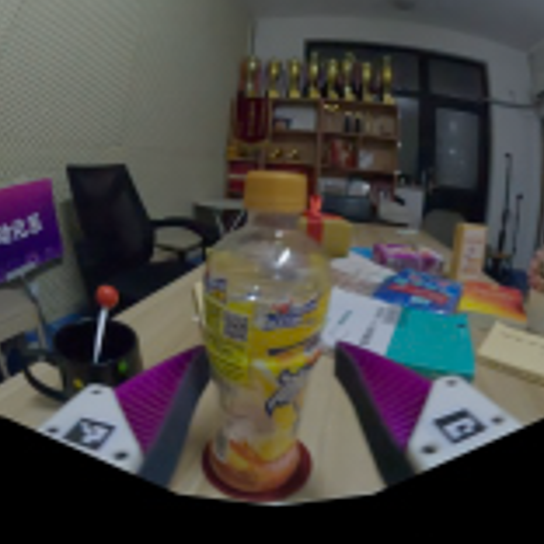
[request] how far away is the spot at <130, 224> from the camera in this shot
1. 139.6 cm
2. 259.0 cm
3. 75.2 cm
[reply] 1.
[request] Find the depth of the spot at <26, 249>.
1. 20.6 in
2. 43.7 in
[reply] 2.
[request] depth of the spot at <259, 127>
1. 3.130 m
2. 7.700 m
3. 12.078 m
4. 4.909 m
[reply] 1.
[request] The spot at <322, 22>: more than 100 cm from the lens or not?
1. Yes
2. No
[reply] 1.
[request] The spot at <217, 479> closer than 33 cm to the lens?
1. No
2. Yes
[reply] 2.
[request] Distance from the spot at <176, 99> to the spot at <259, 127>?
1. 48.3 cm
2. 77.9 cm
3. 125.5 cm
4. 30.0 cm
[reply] 3.
